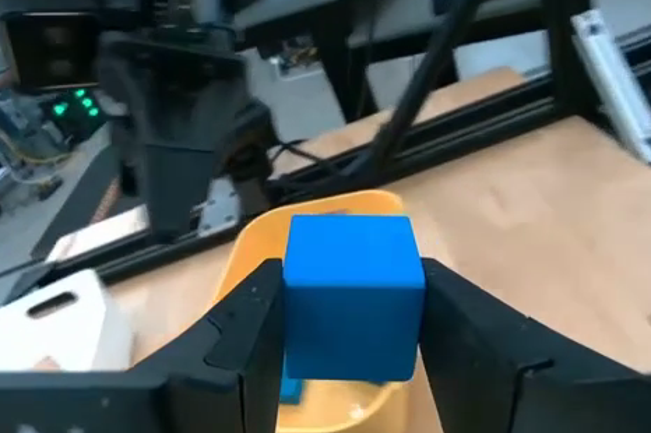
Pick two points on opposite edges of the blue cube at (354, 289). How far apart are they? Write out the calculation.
Actual size ~ 4.0 cm
Opposite edges: (354, 214), (354, 379)
Apparent size = 379 - 214 = 165 px
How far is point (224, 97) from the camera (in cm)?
20.2
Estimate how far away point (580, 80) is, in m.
0.44
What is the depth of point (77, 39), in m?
0.21
